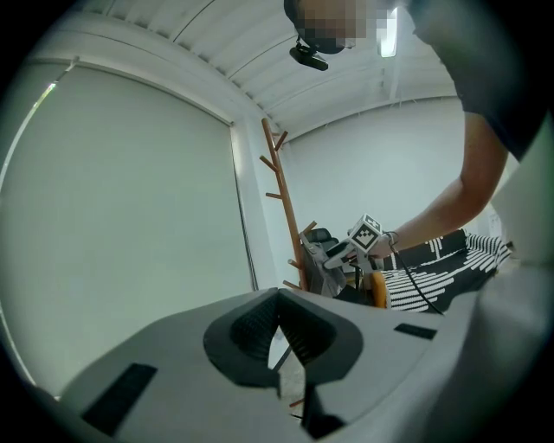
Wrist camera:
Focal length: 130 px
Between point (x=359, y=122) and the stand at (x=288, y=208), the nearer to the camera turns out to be the stand at (x=288, y=208).
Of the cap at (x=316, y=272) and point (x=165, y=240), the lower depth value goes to the cap at (x=316, y=272).
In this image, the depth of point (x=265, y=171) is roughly 1440 mm.
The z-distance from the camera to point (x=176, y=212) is 759 mm.
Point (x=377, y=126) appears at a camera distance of 1651 mm.
